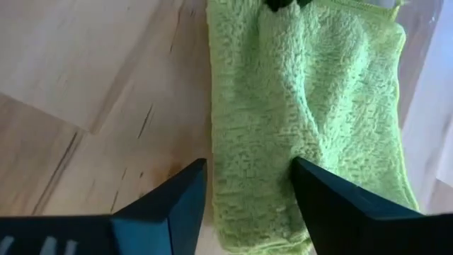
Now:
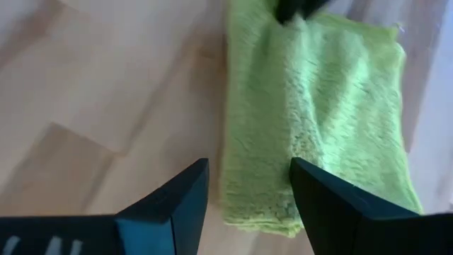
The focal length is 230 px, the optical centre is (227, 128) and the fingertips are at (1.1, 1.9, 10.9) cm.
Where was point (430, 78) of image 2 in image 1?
[428, 54]
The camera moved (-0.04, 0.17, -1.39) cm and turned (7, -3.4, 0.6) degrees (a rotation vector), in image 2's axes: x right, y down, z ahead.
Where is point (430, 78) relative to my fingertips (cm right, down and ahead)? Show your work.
Same point in image 1: (428, 54)
Lens distortion: small
Without the rotation = (428, 54) rotated by (-7, 3.4, -0.6) degrees = (445, 79)
Disparity in x = 445 − 430 = 15 px
Pixels from centre = 445 − 227 = 218 px
Depth = (focal length × move right − pixels from centre × move ahead) / disparity = (230 × (-0.04) − 218 × (-1.39)) / 15 = (-9.2 − (-303.02)) / 15 = 293.82 / 15 = 19.6 cm
Right of the camera ≈ 17.5 cm
Down from the camera ≈ -4.3 cm
Offset = (right, down, depth) − fingertips = (17.5, -4.3, 19.6) − (1.1, 1.9, 10.9) = (16.4, -6.2, 8.7) cm
Would closing now pinch that exact spot? no
